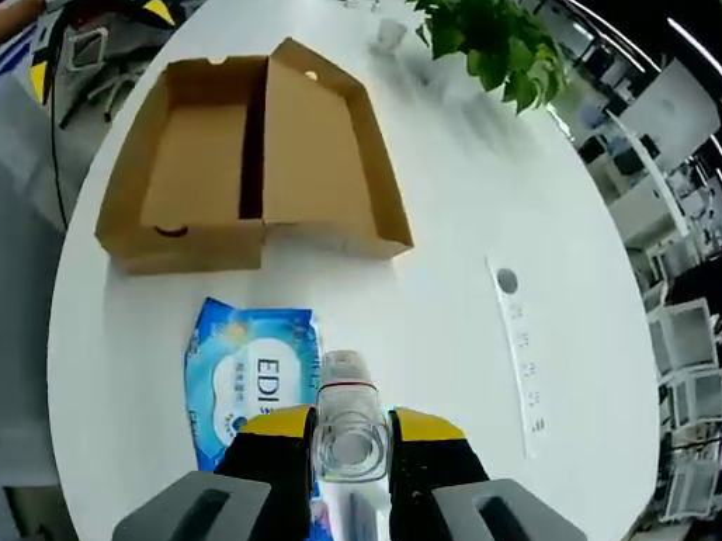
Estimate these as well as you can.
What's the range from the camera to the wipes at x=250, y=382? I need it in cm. 21.9 centimetres
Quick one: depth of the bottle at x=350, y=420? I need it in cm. 9.4 centimetres
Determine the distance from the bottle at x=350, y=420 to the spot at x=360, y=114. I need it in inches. 16.3 inches
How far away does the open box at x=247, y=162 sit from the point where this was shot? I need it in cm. 34.0 centimetres
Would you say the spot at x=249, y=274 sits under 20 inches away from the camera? yes
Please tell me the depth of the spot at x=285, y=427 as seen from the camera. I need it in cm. 8.5 centimetres
